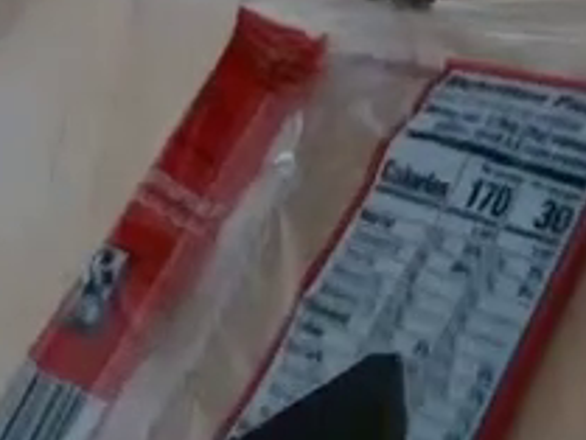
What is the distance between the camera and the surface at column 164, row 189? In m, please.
about 0.198 m

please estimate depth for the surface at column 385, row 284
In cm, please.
about 16.0 cm

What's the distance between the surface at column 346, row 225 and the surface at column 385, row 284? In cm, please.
about 1.8 cm

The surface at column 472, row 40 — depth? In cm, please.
about 18.6 cm

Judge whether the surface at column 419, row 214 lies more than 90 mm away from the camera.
yes

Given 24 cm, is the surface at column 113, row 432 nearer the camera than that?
yes

